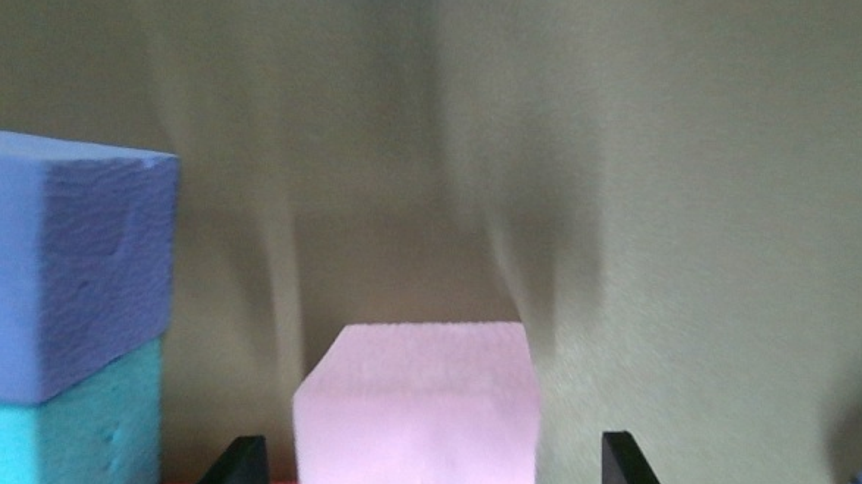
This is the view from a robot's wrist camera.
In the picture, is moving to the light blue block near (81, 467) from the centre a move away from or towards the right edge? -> away from
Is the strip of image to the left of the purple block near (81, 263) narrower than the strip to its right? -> yes
